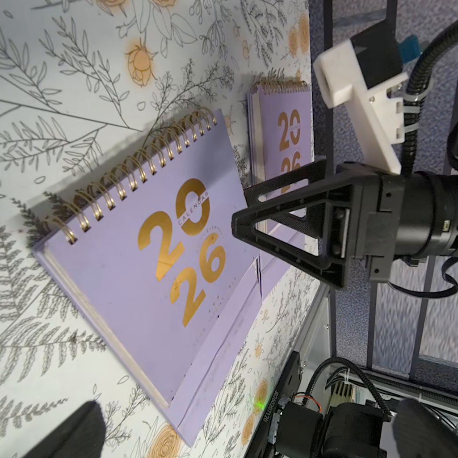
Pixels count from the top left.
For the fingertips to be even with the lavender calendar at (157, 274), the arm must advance 3.8 inches.
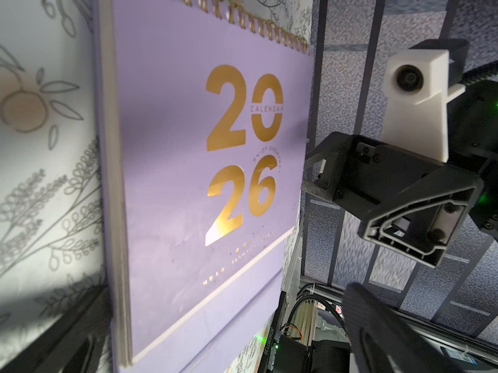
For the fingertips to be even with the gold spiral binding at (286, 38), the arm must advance 4.4 inches.
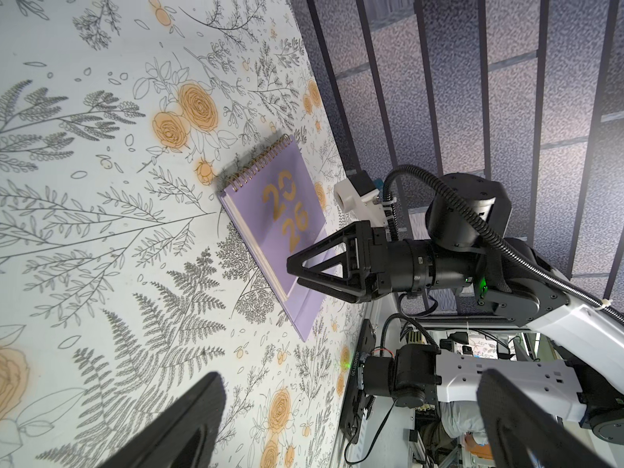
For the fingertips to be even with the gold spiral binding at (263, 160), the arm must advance 9.4 inches.
